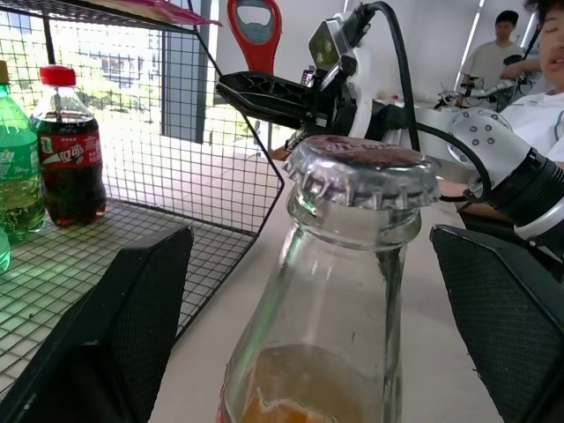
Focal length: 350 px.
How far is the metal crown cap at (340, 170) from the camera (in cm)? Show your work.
True size ≈ 3.7 cm
Edge pixels: (286, 162), (437, 185)
Size in the image = sqrt((437 - 286)^2 + (185 - 162)^2) = 153 px
Depth = focal length * true size / size in the image = 350 * 3.7 / 153 = 8.5 cm
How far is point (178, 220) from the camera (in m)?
0.408
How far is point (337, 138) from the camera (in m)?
0.098
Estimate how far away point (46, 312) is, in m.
0.255
